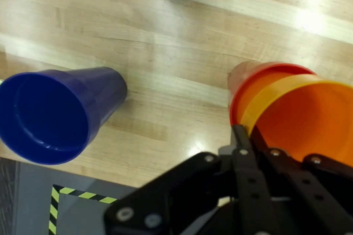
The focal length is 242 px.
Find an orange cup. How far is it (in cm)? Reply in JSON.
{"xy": [321, 119], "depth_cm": 20.6}
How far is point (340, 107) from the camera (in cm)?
18.9
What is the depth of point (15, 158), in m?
0.400
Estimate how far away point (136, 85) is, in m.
0.361
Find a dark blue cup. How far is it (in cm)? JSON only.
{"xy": [41, 116], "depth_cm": 26.3}
